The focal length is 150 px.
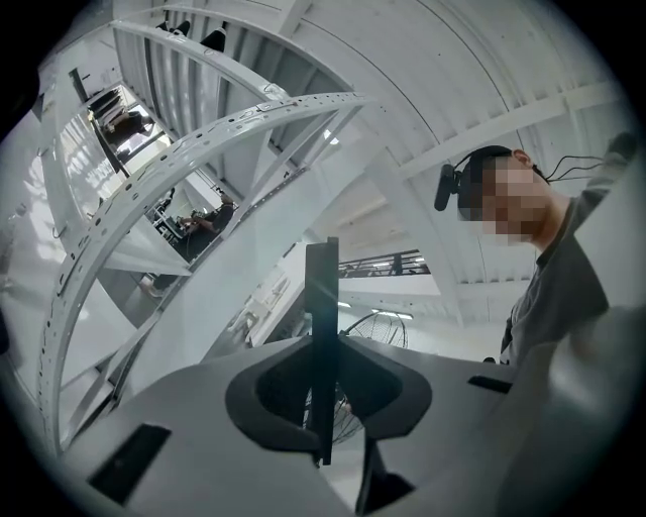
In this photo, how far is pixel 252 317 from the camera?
8.642 feet

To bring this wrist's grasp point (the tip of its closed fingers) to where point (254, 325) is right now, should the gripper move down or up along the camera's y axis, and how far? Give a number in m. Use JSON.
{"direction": "down", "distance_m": 1.201}

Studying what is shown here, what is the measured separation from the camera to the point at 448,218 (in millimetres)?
1472

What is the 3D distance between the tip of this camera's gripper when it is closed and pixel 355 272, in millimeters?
4570

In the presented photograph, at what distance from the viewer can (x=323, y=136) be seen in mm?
675

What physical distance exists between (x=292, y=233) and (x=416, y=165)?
4.729ft

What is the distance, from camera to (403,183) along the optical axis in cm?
142.1

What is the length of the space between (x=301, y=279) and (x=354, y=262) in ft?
8.241

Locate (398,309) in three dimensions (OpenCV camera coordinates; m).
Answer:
(1.923, 1.266, 3.510)

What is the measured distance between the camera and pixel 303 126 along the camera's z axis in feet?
2.187

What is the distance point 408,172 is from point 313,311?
178.5cm

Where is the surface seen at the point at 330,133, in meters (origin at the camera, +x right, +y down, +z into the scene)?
(0.045, -0.647, 0.655)

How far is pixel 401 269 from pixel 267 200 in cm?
346.3

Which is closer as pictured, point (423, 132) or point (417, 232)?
point (423, 132)

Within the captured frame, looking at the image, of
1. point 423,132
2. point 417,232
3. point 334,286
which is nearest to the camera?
point 334,286

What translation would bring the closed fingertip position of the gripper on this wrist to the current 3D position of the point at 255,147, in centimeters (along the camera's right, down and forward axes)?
(-21.2, -40.0, 28.1)

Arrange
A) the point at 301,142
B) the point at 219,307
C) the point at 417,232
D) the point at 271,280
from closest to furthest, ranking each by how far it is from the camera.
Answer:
the point at 301,142, the point at 219,307, the point at 417,232, the point at 271,280

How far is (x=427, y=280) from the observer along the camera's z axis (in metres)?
2.488

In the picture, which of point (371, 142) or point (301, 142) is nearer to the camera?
point (301, 142)

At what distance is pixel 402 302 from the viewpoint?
10.262 feet

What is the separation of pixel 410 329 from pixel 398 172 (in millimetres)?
3306

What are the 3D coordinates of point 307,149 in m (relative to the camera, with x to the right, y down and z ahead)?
(-0.083, -0.635, 0.773)

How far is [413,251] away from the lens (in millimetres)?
3470

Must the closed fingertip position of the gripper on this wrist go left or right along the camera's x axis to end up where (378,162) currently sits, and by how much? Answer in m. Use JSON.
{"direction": "right", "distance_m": 0.558}

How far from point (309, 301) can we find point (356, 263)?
4922mm

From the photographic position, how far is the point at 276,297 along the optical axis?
2914 mm

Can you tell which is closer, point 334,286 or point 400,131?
point 334,286
